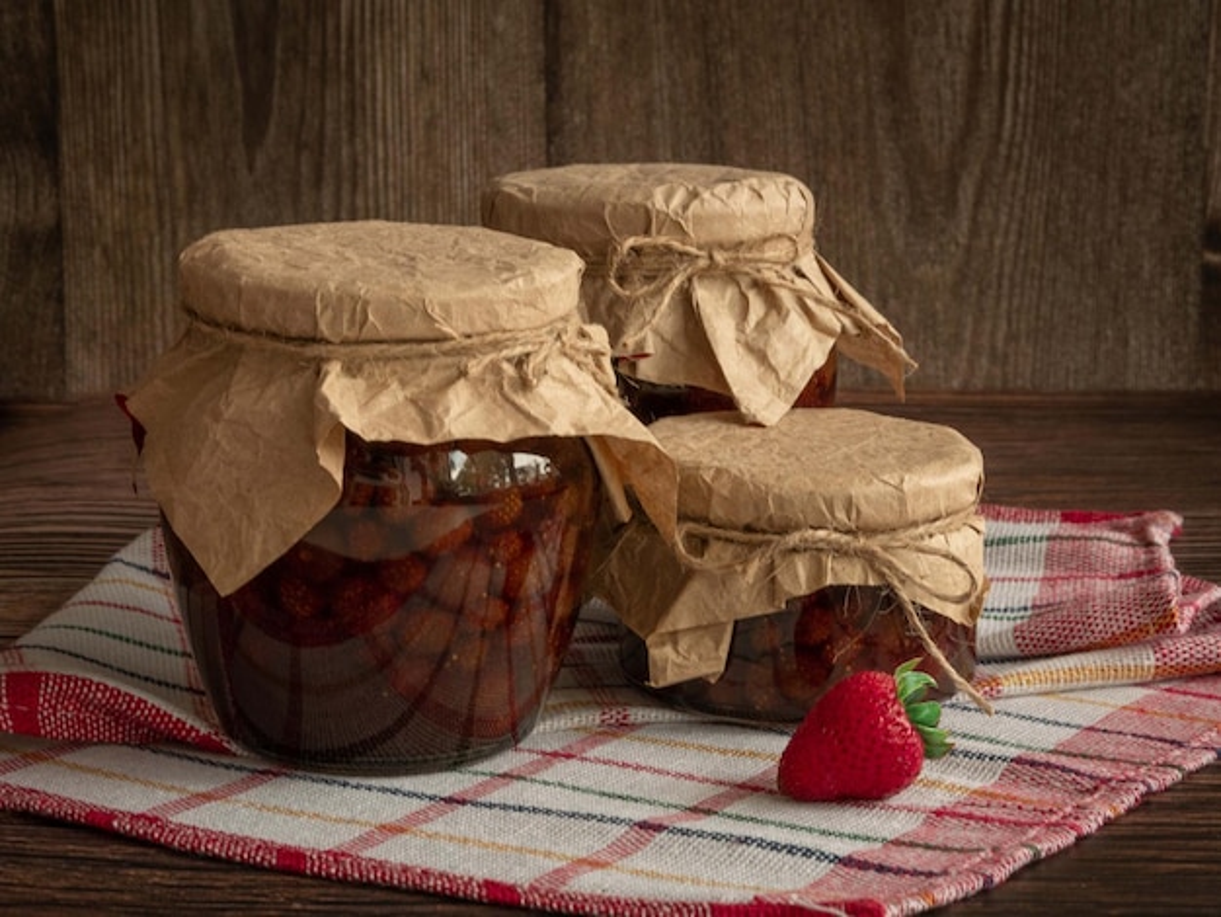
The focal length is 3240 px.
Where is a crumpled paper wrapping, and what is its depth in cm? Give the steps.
Location: (367, 375)
Edges: (129, 410), (601, 336)
Size in the image = √((601 - 129)² + (410 - 336)²) = 478 px
Actual size ≈ 10.2 cm
Depth = focal length × actual size / size in the image = 3240 × 10.2 / 478 = 69.1 cm
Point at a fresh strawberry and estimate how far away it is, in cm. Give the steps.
Location: (865, 738)
Edges: (781, 789), (935, 683)
Size in the image = √((935 - 781)² + (789 - 683)²) = 187 px
Actual size ≈ 4.1 cm
Depth = focal length × actual size / size in the image = 3240 × 4.1 / 187 = 71.0 cm
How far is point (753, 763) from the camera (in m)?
0.74
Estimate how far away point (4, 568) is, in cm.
89.1
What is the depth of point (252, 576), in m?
0.69
